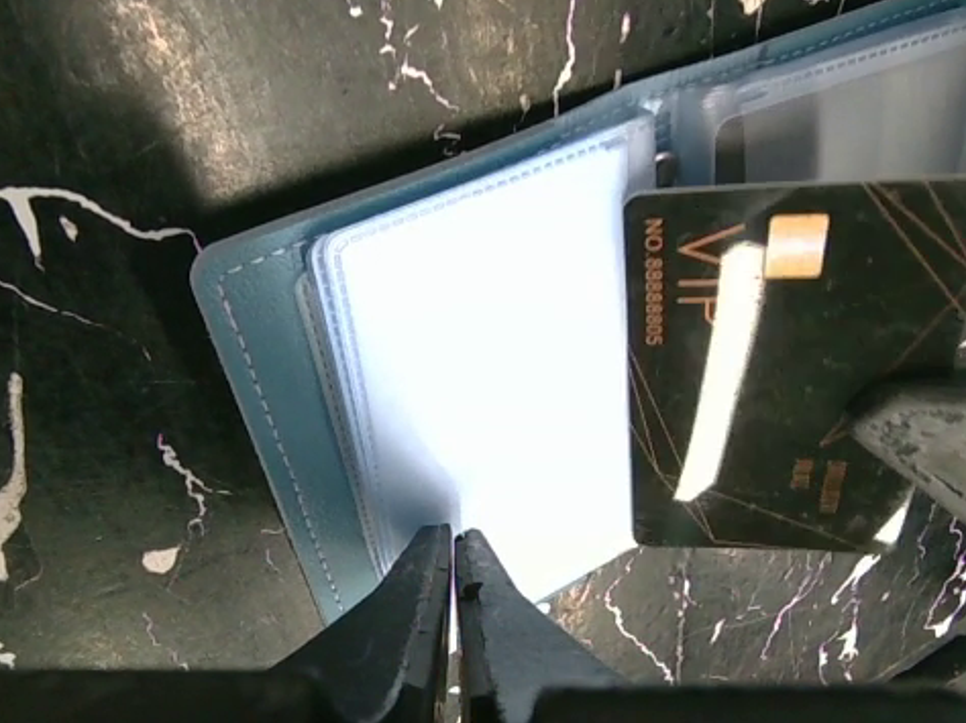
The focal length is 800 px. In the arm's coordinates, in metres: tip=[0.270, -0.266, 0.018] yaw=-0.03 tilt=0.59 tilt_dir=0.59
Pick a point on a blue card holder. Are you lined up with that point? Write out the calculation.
Blue card holder: pixel (255, 292)
Going straight down, the gripper lands at: (429, 520)
Error right in the image ≈ -0.031 m
Error up in the image ≈ 0.055 m
Image right, in the arm's axes = (cos(yaw), sin(yaw)) = (cos(-0.03), sin(-0.03)) = (1.000, -0.030)
Image up, in the arm's axes = (-sin(yaw), cos(yaw)) = (0.030, 1.000)
Move = error right × image right + error up × image up = -0.031 × (1.000, -0.030) + 0.055 × (0.030, 1.000) = (-0.029, 0.056) m
New position = tip + move = (0.270, -0.266) + (-0.029, 0.056) = (0.241, -0.210) m
Distance to move = √((-0.029)² + 0.056²) = 0.063 m
Lined up (within 0.02 m)? 0.063 ≥ 0.02, so no
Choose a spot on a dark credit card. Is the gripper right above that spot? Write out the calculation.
Dark credit card: pixel (844, 296)
Going straight down, the gripper lands at: (429, 520)
Error right in the image ≈ 0.059 m
Error up in the image ≈ 0.048 m
Image right, in the arm's axes = (cos(yaw), sin(yaw)) = (cos(-0.03), sin(-0.03)) = (1.000, -0.030)
Image up, in the arm's axes = (-sin(yaw), cos(yaw)) = (0.030, 1.000)
Move = error right × image right + error up × image up = 0.059 × (1.000, -0.030) + 0.048 × (0.030, 1.000) = (0.060, 0.046) m
New position = tip + move = (0.270, -0.266) + (0.060, 0.046) = (0.330, -0.220) m
Distance to move = √(0.060² + 0.046²) = 0.076 m
Lined up (within 0.02 m)? 0.076 ≥ 0.02, so no
